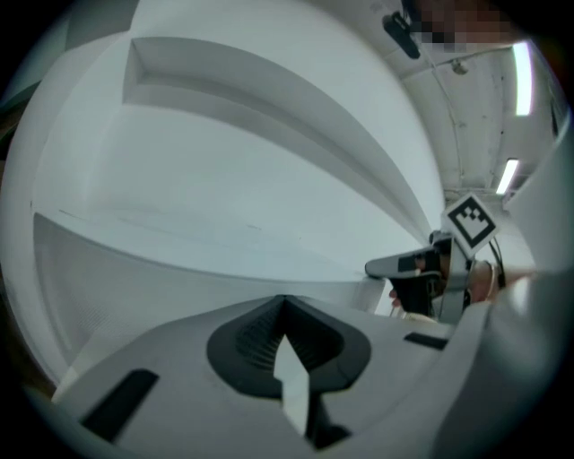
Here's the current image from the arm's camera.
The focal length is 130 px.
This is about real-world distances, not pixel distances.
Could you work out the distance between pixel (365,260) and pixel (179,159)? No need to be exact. Roughly 0.95 metres.
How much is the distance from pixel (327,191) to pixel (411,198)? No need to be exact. Roughly 0.75 metres.
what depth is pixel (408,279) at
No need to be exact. Roughly 0.14 metres.
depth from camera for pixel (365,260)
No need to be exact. Roughly 0.72 metres.
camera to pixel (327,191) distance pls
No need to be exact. Roughly 0.54 metres.
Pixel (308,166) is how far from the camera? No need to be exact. Roughly 0.48 metres.
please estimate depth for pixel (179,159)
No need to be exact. Roughly 0.29 metres.
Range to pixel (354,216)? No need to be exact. Roughly 0.63 metres.
